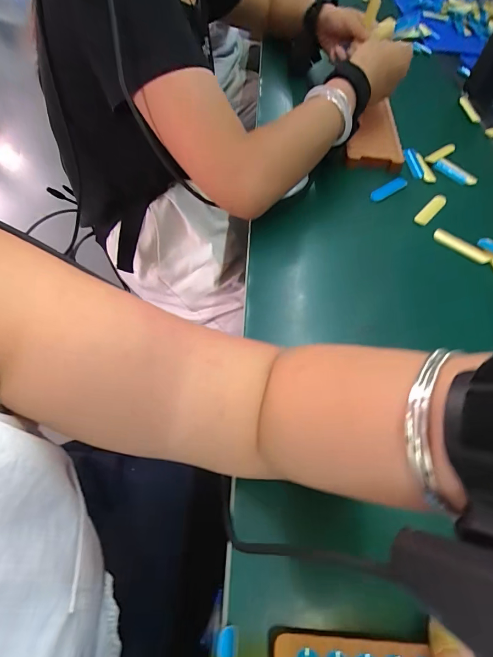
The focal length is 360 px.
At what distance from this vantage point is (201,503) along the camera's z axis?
383 mm

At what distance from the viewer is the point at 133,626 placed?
1.070 ft

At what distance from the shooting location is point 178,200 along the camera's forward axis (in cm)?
56.2

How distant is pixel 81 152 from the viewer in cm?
52.2

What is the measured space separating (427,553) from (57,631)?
0.592 ft

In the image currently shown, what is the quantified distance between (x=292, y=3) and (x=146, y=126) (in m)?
0.40

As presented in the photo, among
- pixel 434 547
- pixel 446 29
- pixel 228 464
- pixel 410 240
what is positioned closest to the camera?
pixel 434 547

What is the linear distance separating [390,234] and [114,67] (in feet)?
1.14

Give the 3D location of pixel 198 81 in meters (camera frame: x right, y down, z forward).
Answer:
(-0.045, -0.231, 0.334)

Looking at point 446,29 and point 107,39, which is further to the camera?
point 446,29

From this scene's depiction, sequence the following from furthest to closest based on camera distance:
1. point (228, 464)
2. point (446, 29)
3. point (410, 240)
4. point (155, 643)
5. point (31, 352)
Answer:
point (446, 29)
point (410, 240)
point (155, 643)
point (228, 464)
point (31, 352)

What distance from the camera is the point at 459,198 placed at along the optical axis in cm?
43.5

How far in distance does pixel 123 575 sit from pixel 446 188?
0.56m

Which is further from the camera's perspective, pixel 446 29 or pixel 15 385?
pixel 446 29

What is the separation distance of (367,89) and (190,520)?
1.716 feet

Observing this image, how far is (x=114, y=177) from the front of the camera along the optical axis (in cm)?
53.1

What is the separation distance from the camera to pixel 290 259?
49.2 centimetres

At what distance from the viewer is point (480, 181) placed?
1.492 feet

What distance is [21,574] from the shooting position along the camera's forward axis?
0.541 feet

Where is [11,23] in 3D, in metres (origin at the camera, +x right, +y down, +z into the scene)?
(-1.257, -1.634, 1.916)

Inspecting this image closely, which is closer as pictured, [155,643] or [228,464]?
[228,464]

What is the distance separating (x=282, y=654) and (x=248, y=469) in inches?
3.70

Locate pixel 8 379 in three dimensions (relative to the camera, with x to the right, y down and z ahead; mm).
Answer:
(-114, 24, 172)
